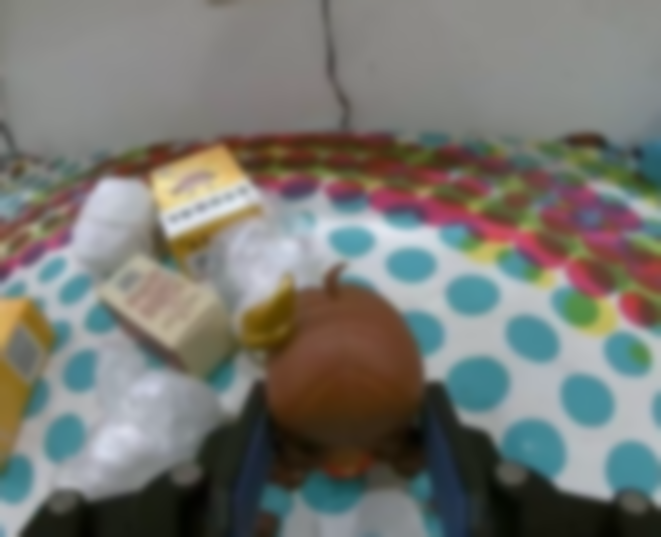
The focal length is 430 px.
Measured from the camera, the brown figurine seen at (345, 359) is 3.7 in away.
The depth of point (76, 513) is 2.4 in.
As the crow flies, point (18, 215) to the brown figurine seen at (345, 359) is 14.3 in.
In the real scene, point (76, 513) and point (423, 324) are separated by 5.7 in, point to point.
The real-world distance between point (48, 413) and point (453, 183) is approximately 10.1 in.
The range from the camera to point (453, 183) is 9.9 in.
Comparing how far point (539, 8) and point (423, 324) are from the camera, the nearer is point (423, 324).
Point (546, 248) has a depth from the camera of 7.9 in.
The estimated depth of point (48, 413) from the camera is 6.2 in.
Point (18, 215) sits 12.1 in from the camera.
